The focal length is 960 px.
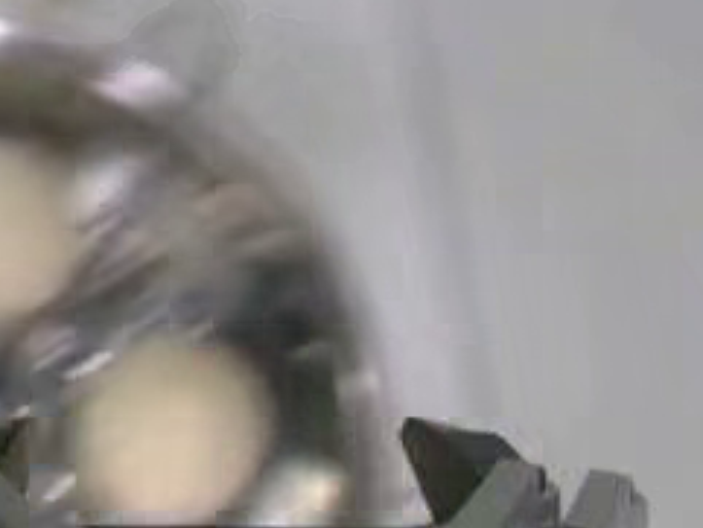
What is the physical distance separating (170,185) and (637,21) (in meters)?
0.31

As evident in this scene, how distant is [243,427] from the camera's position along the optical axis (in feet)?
1.19

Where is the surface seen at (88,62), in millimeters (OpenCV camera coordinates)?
(-109, -83, 381)

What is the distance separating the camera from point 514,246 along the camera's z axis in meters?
0.66

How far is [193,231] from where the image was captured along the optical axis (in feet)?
1.36

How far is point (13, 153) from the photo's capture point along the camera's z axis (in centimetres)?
38.1

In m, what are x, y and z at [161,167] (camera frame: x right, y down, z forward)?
(-0.083, -0.042, 0.406)

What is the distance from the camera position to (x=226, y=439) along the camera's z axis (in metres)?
0.36

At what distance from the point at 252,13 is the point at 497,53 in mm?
185

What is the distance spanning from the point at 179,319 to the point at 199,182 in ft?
0.20

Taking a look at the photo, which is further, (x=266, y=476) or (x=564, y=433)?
(x=564, y=433)

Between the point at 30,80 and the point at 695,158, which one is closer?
the point at 30,80

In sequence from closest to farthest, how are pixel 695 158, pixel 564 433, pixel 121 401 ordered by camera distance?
pixel 121 401, pixel 695 158, pixel 564 433

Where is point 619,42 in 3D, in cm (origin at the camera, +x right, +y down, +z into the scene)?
(15.4, -13.1, 59.1)

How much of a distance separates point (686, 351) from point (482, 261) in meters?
0.19

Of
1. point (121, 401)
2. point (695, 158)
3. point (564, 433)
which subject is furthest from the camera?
point (564, 433)

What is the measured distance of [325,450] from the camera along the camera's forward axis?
353mm

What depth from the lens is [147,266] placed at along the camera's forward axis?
41.7cm

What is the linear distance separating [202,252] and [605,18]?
0.32 meters

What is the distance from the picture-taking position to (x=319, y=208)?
670 mm

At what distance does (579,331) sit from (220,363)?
0.939 feet

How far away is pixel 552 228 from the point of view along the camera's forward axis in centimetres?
62.5
